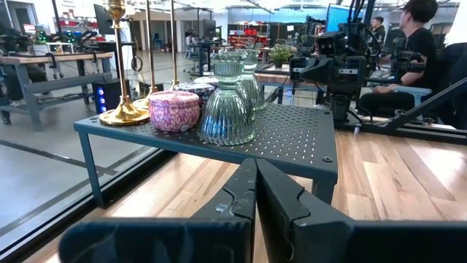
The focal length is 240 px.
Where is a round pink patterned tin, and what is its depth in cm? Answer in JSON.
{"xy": [174, 105], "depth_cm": 26.6}
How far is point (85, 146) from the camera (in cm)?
31.6
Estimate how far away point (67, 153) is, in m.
2.079
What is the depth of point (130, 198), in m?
0.375
